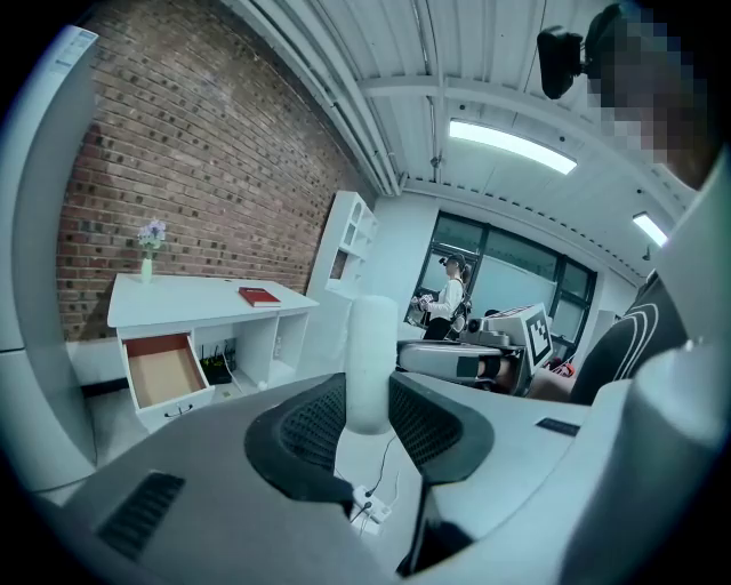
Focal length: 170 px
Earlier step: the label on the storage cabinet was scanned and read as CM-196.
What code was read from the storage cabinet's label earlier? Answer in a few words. The code was CM-196.
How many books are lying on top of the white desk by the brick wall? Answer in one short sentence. There is one book on top of the desk.
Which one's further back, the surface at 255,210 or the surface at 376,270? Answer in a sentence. When the surface at 255,210 and the surface at 376,270 are compared by camera distance, the farther is the surface at 376,270.
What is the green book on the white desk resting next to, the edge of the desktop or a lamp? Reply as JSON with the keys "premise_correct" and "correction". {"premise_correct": false, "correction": "The book on the white desk is red, not green, and no lamp is seen on the desk."}
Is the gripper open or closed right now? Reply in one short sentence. The gripper's black jaws are parted, with a white upright object seen between them.
